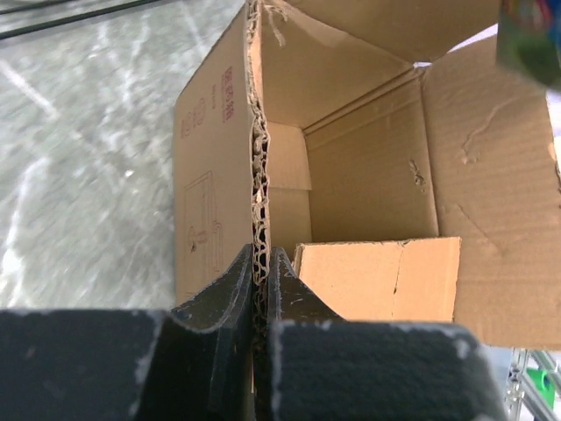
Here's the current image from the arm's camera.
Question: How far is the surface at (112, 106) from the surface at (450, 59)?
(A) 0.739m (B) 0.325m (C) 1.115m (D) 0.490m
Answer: B

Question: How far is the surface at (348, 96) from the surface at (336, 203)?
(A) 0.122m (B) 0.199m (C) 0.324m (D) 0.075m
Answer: A

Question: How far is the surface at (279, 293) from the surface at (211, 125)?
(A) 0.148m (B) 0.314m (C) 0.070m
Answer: A

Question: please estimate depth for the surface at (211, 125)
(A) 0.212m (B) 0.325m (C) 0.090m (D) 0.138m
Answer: A

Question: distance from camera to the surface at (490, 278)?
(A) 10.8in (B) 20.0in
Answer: A

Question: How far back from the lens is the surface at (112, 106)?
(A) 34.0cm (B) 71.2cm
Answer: A

